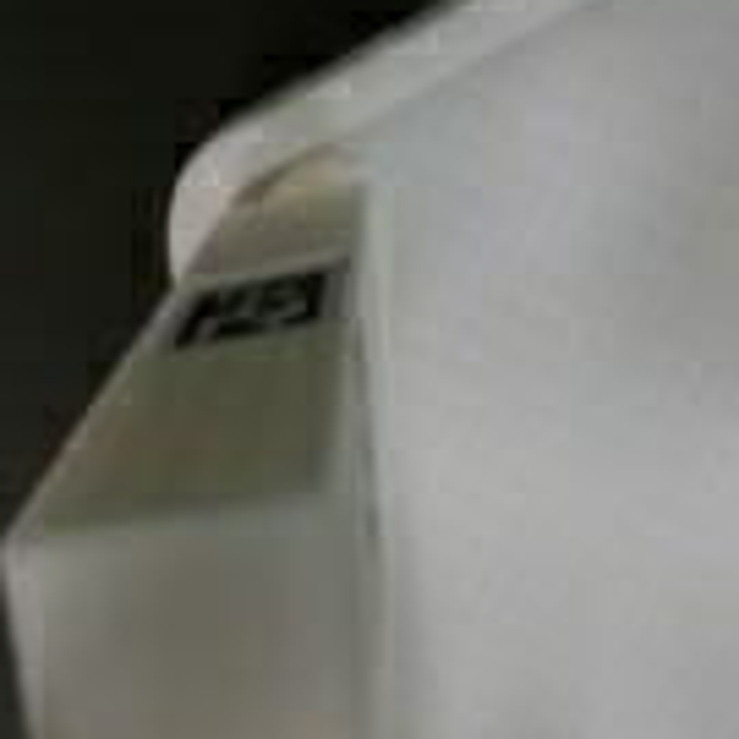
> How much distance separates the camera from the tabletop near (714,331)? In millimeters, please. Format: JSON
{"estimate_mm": 204}
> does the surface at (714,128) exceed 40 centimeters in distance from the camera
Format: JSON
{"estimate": false}
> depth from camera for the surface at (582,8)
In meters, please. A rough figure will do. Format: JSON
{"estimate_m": 0.19}
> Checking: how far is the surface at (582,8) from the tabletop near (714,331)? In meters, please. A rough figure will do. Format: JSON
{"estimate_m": 0.05}
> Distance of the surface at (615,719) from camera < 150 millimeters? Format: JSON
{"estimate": false}
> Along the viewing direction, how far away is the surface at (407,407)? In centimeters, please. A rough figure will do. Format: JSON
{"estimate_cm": 21}
